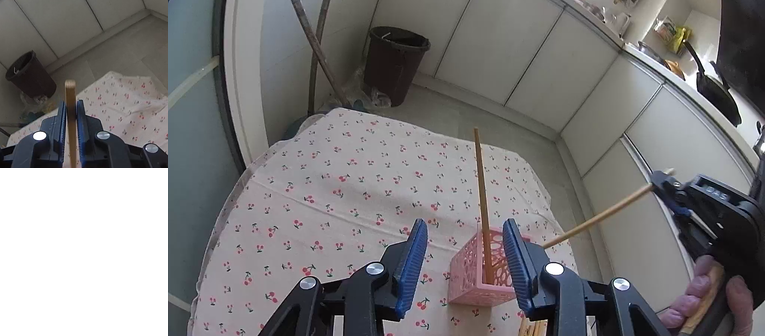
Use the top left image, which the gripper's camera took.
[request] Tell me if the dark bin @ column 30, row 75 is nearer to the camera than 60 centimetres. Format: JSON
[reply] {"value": false}
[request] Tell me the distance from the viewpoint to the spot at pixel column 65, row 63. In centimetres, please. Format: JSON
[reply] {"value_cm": 122.9}
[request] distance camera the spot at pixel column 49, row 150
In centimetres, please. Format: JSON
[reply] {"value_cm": 7.7}
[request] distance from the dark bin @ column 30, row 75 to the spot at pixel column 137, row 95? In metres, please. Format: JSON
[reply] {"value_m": 0.692}
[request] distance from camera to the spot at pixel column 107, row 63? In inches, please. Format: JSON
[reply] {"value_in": 39.9}
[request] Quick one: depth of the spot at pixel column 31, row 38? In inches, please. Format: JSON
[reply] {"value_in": 40.8}
